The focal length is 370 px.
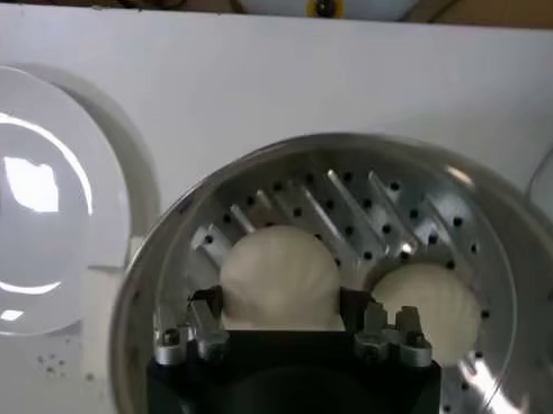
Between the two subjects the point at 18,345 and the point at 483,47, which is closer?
the point at 483,47

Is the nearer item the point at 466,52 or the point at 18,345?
the point at 466,52

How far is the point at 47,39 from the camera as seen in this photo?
0.40 m

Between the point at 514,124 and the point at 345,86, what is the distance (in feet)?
0.61

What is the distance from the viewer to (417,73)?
1.301 feet

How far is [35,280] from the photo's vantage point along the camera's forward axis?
1.459 ft

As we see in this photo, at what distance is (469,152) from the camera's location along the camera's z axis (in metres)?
0.41

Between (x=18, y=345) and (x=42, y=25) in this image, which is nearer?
(x=42, y=25)

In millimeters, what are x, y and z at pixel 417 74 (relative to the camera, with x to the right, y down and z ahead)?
(149, -141, 397)

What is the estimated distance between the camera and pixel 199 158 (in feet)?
1.36

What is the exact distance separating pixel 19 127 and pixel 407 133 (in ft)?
1.44

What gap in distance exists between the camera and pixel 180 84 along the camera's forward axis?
1.326 feet

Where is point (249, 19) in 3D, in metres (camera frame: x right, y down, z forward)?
(-0.029, -0.200, 0.393)

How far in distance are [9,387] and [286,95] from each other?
52.1cm

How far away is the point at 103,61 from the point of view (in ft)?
1.32

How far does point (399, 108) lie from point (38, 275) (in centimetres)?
46.9

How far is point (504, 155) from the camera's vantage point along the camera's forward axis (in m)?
0.41
